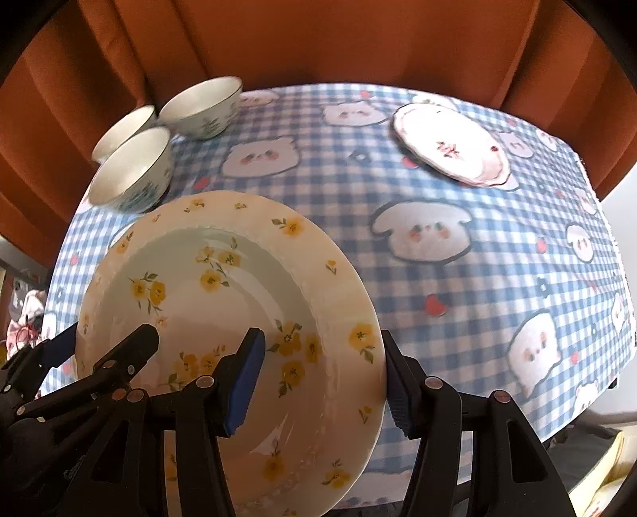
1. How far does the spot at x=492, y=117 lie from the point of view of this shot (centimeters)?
Its depth is about 33.5 centimeters.
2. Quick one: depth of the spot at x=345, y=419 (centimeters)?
Looks like 8.8 centimeters.
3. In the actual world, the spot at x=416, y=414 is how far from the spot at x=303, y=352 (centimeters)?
My estimate is 6.4 centimeters.
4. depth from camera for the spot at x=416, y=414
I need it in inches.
Roughly 2.6 inches.
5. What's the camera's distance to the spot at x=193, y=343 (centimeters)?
The camera is 13.5 centimeters from the spot at x=193, y=343.
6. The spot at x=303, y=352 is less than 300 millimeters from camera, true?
yes
